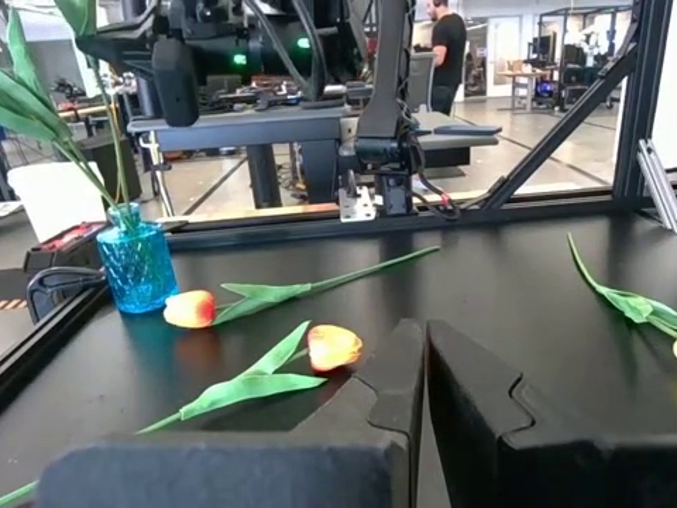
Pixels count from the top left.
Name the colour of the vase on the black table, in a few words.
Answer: Bright, translucent blue
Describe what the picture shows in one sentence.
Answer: A gripper reaches over a black tabletop where tulips lie loose near a small vase holding green stems, with a robot arm and a busy workshop behind.
As seen in the photo, which lies farther from the camera: point [490, 240] or the blue vase at [136, 264]?
Answer: Point [490, 240].
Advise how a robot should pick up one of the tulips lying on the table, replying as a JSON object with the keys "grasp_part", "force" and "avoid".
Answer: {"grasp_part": "stem", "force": "gentle", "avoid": "squeezing the petals or bending the leaves"}
